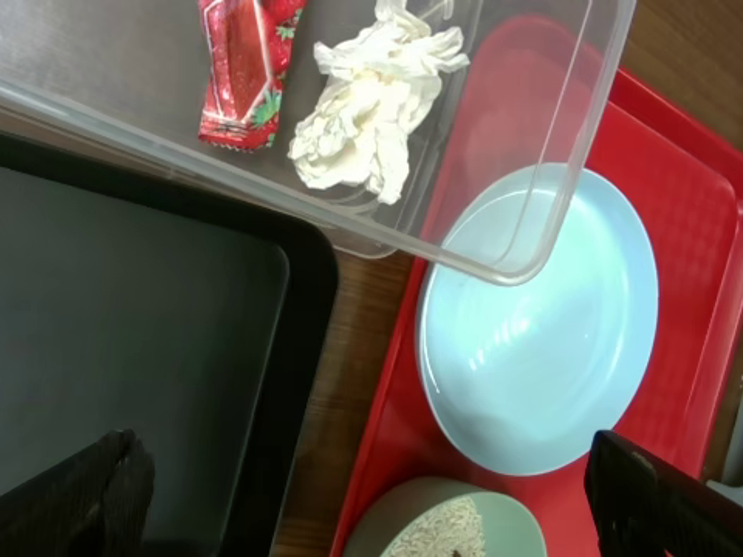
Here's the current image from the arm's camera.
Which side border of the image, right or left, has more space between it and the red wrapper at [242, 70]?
right
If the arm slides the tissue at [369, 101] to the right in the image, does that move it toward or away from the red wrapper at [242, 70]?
away from
